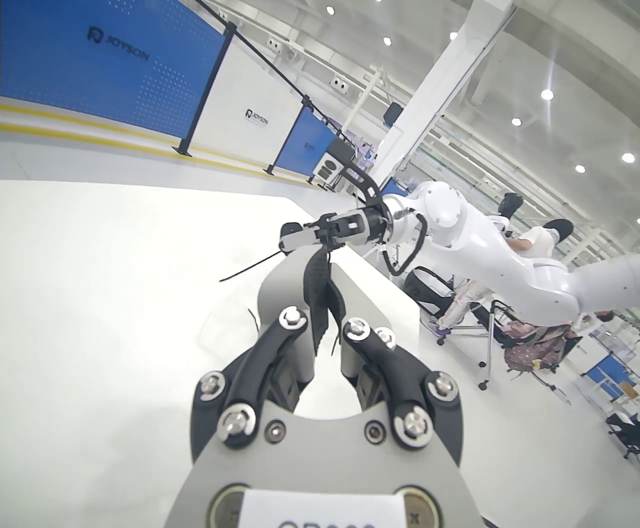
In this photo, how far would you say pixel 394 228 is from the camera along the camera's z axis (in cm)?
34.4

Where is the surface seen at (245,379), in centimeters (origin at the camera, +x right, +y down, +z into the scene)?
(-2.3, 3.4, 7.0)

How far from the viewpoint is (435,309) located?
244.4 cm

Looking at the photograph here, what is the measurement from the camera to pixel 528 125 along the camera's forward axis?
3956mm

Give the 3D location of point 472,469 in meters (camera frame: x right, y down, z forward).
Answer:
(0.808, 1.130, 1.220)

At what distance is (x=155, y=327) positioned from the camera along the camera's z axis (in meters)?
0.233

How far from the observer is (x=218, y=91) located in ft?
6.917

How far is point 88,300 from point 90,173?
1632 millimetres

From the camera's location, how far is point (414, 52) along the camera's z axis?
417.2 centimetres

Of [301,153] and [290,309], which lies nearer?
[290,309]

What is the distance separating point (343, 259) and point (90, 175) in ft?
5.138

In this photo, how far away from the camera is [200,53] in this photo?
1728 millimetres

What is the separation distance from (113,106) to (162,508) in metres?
2.320

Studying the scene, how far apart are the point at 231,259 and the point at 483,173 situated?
5642 millimetres

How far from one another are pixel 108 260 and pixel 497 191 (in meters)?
5.763

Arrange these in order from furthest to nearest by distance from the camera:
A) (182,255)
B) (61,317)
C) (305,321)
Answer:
(182,255), (61,317), (305,321)

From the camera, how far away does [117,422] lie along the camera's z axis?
0.161m

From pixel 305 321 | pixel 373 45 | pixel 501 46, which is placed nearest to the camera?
pixel 305 321

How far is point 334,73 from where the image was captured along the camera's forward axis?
465.1 centimetres

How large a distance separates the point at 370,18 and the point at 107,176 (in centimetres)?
525.1

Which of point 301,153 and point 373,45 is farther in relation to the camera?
point 373,45

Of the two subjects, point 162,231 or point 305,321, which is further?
point 162,231

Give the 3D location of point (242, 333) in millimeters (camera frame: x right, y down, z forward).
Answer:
(-102, 86, 293)
